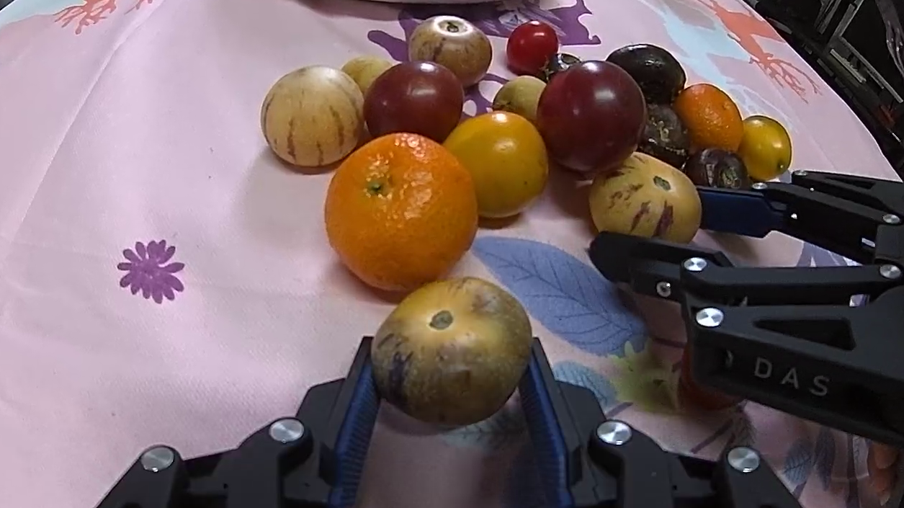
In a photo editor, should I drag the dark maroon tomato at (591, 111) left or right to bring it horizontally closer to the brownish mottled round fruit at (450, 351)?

Left

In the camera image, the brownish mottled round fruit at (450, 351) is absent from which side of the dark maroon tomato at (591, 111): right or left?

Right

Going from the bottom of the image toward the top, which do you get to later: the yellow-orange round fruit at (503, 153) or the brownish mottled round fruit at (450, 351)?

The yellow-orange round fruit

